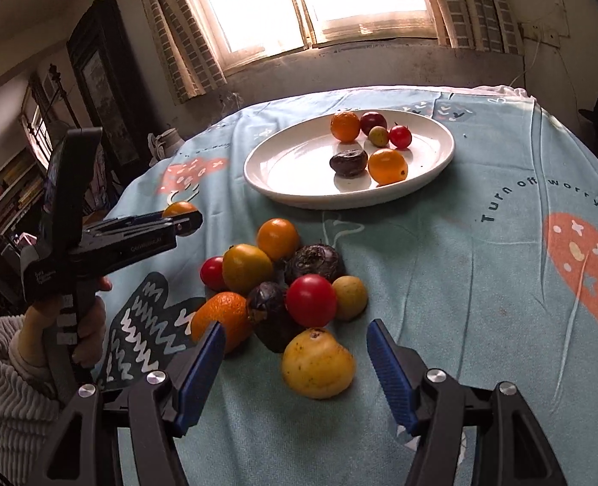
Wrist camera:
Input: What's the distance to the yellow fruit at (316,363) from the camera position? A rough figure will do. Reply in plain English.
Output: The yellow fruit at (316,363) is at a depth of 12 centimetres.
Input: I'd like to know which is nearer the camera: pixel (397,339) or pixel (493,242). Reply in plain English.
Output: For pixel (397,339) versus pixel (493,242), closer to the camera is pixel (397,339).
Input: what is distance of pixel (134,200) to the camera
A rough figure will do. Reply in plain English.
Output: The depth of pixel (134,200) is 44 centimetres.
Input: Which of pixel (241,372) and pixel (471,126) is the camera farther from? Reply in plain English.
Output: Of pixel (241,372) and pixel (471,126), the one sitting further away is pixel (471,126).
